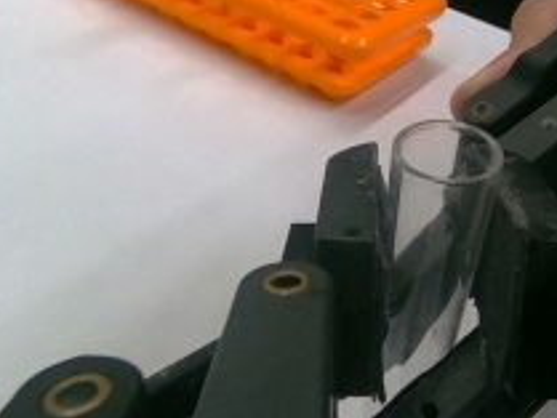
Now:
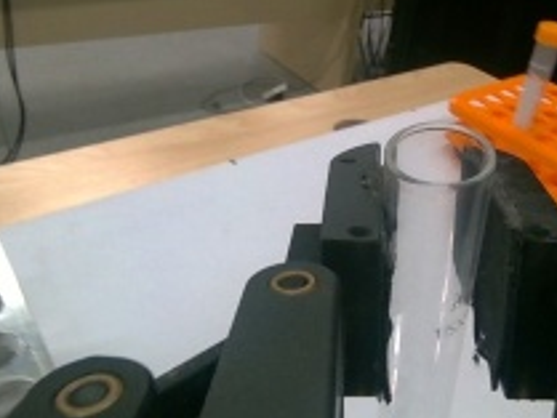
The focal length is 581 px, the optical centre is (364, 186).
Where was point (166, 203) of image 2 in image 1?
out of view
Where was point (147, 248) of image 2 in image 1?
out of view
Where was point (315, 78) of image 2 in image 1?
out of view
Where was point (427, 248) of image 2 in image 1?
moved
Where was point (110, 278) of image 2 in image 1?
out of view
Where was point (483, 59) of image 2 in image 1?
out of view
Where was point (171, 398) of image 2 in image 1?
on the gripper
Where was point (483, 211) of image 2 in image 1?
on the gripper
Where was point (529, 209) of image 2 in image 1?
on the gripper
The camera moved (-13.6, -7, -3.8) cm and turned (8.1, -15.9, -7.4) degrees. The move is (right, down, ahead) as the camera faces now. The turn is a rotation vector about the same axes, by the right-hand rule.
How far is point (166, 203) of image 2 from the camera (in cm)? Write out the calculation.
In image 1: out of view, so can't triangulate
Depth ≈ 38.8 cm
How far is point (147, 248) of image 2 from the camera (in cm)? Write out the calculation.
In image 1: out of view, so can't triangulate
Depth ≈ 34.9 cm
